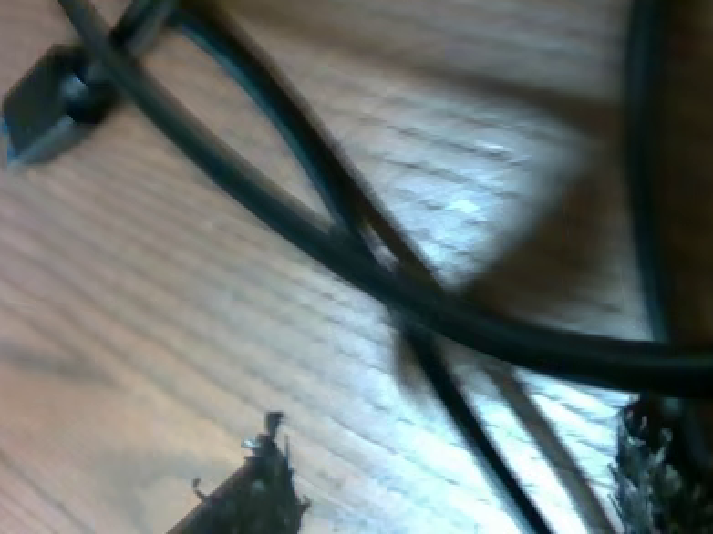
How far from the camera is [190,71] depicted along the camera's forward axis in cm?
11.3

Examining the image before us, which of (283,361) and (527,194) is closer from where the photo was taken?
(527,194)

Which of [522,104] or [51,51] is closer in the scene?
[522,104]

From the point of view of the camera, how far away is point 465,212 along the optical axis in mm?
92

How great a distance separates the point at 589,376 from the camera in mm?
89

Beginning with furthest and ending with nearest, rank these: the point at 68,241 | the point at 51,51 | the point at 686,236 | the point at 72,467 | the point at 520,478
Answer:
the point at 72,467, the point at 68,241, the point at 51,51, the point at 520,478, the point at 686,236

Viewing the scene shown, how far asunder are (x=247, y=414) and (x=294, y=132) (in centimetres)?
6.9

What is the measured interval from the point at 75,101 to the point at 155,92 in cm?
1.7

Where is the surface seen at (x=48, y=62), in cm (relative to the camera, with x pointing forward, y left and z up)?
(12.3, 5.8, 3.9)

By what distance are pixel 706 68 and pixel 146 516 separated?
0.181 metres

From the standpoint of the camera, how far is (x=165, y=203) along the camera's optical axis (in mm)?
129

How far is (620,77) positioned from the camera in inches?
2.90

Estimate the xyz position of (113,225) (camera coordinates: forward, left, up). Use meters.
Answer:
(0.140, 0.053, 0.009)

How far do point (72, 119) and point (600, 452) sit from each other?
11.6 cm

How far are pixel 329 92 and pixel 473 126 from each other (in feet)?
0.084

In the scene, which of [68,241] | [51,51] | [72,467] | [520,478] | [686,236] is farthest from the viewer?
[72,467]

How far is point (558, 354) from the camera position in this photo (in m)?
0.090

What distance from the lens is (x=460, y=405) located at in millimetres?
106

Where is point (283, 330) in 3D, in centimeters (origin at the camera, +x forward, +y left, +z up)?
(12.3, 1.4, -1.3)

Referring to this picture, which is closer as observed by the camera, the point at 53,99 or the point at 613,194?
the point at 613,194

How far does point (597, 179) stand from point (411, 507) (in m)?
0.078

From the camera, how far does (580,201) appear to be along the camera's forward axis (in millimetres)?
82

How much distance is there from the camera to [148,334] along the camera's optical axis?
0.485 ft
